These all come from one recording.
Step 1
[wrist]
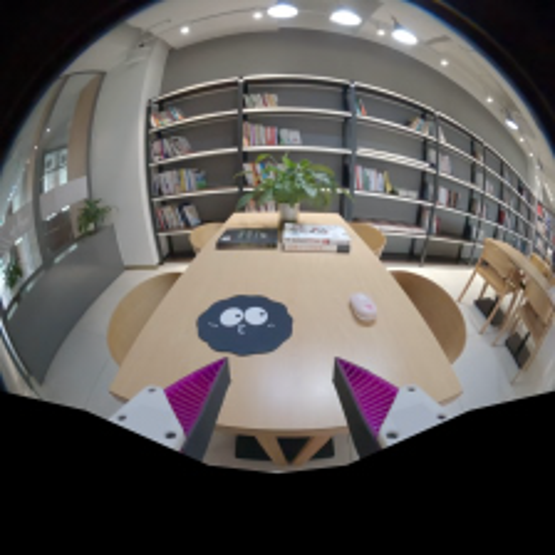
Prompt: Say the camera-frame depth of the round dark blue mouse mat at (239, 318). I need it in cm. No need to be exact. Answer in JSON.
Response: {"value_cm": 50}

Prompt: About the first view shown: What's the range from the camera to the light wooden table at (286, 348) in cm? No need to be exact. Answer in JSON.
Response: {"value_cm": 42}

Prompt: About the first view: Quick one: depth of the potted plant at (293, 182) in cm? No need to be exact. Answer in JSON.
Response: {"value_cm": 89}

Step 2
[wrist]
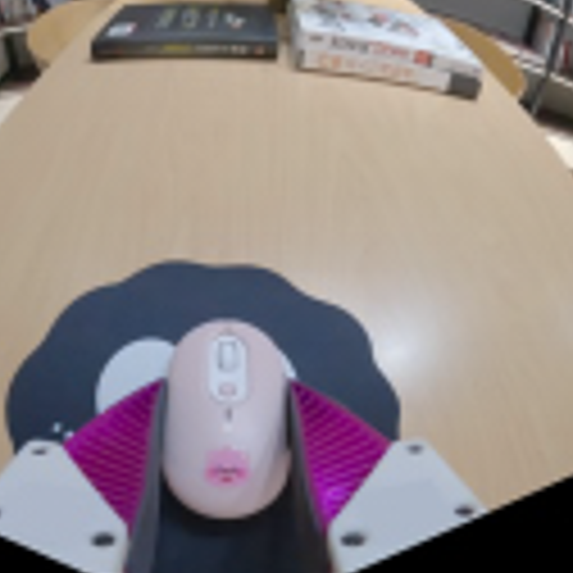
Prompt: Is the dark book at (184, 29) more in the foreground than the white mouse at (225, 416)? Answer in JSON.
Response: {"value": false}

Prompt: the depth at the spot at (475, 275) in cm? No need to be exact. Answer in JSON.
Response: {"value_cm": 29}

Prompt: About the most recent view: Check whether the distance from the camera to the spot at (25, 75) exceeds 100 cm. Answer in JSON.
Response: {"value": true}

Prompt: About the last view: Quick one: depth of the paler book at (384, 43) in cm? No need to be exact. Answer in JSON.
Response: {"value_cm": 42}

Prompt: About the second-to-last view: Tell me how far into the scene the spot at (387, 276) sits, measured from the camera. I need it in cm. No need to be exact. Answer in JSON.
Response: {"value_cm": 67}

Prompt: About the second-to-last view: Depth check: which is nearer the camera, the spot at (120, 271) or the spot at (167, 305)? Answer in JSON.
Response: {"value": "spot at (167, 305)"}

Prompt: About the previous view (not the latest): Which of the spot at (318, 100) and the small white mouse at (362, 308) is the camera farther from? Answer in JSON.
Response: {"value": "spot at (318, 100)"}

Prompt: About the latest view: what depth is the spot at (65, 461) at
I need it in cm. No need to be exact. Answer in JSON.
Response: {"value_cm": 9}

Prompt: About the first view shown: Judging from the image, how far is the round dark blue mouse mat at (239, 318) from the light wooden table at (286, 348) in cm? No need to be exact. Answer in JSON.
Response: {"value_cm": 14}

